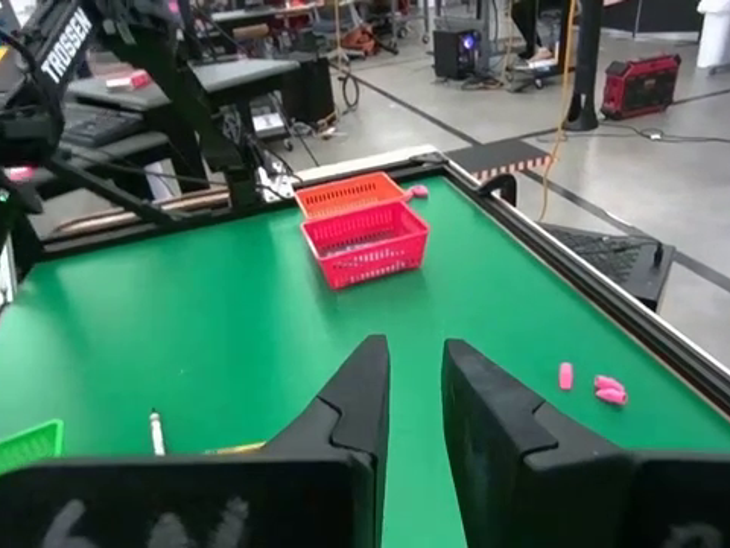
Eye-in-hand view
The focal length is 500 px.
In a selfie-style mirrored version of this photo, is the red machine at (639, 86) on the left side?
yes

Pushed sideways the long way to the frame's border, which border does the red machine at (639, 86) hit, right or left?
left

